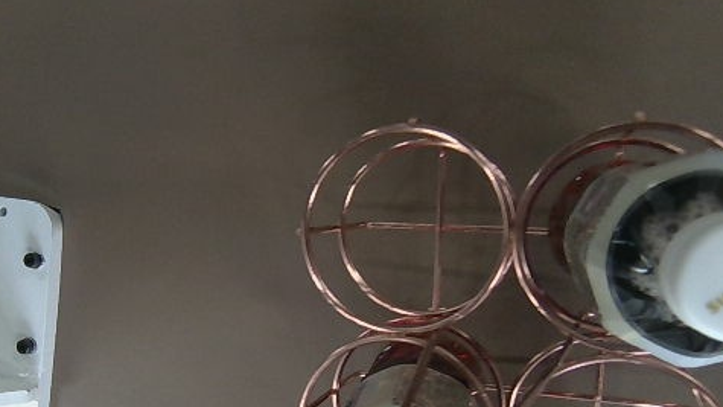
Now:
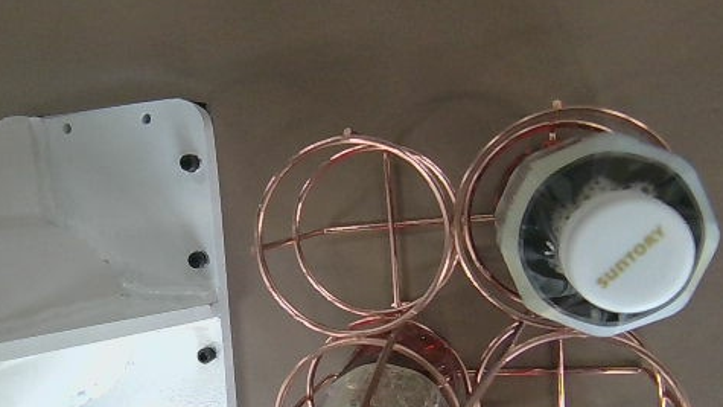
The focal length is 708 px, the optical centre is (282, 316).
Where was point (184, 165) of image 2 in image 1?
[27, 262]
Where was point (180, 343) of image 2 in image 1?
out of view
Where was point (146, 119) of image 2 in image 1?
[3, 212]
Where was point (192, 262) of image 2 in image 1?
[20, 348]
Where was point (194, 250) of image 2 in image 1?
[24, 337]
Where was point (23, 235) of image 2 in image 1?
out of view
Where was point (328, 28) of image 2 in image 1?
[172, 172]
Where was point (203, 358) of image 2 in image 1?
out of view
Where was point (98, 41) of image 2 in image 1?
out of view
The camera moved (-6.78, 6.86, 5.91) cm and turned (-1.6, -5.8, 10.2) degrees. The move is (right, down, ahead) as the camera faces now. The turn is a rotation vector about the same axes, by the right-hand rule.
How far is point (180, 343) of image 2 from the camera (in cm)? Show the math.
Match in image 1: out of view, so can't triangulate
Estimated depth ≈ 46.3 cm
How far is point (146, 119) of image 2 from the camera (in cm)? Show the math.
Match in image 1: (3, 212)
Lens distortion: small
Without the rotation = (3, 212) rotated by (1.6, 5.8, -10.2) degrees = (67, 239)
Parallax in y = 239 − 119 = 120 px
Pixels from centre = 239 − 316 = -77 px
Depth = (focal length × move down − pixels from centre × move ahead) / parallax = (708 × 6.86 − (-77) × 5.91) / 120 = (4856.88 − (-455.07)) / 120 = 5311.95 / 120 = 44.3 cm
